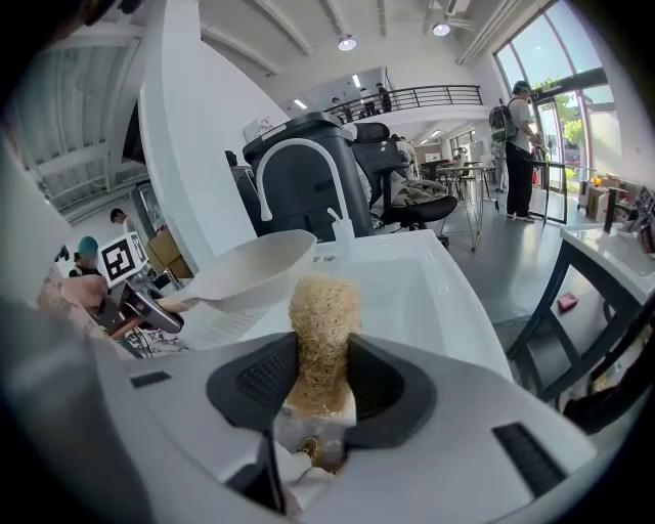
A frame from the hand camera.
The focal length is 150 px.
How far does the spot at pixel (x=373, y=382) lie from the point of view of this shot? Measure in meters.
0.069 m
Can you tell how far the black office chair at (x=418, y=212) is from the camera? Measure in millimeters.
836 mm
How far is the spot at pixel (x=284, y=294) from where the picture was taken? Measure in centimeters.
25.2 cm
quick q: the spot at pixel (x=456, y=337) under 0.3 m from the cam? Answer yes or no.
yes
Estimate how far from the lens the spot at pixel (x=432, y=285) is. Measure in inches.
9.9 in
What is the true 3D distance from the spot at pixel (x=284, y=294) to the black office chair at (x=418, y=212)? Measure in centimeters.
92.4 cm
